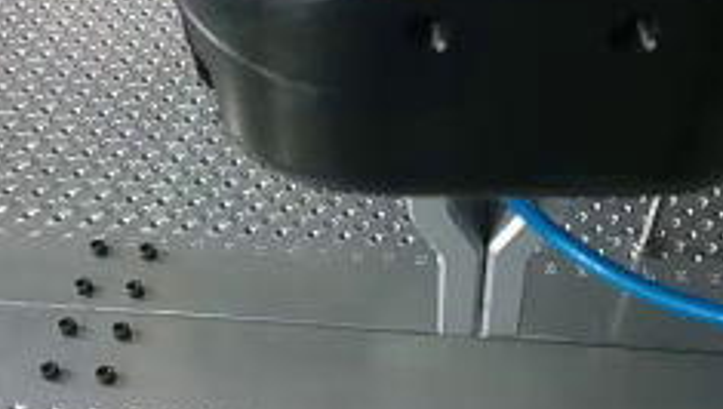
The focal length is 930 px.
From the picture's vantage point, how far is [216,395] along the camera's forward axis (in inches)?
20.02

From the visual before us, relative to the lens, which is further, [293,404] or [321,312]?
[321,312]

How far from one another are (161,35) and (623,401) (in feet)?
1.46

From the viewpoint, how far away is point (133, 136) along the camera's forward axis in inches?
25.79

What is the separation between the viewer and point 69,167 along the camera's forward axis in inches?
24.98

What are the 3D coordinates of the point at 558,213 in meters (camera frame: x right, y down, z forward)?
(0.127, 0.006, 0.599)

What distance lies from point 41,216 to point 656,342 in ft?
1.26

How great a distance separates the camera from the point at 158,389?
1.678 ft

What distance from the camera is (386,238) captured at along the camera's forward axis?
586mm

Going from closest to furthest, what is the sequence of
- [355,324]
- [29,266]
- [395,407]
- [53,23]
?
1. [395,407]
2. [355,324]
3. [29,266]
4. [53,23]

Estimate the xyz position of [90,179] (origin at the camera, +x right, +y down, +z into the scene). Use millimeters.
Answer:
(-177, -16, 626)

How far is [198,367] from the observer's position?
52.1 centimetres

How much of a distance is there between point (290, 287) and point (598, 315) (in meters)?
0.18

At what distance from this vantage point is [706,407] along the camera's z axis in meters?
0.49

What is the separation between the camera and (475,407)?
1.637ft

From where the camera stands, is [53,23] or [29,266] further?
[53,23]

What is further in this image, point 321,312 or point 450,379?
point 321,312

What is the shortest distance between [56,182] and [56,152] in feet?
0.10

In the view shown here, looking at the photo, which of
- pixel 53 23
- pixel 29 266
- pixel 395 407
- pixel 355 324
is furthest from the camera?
pixel 53 23

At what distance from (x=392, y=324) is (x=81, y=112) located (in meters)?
0.28

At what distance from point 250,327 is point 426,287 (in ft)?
0.35

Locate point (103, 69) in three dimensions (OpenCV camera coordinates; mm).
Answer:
(-189, -99, 708)

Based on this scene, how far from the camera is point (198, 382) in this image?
51.4 cm
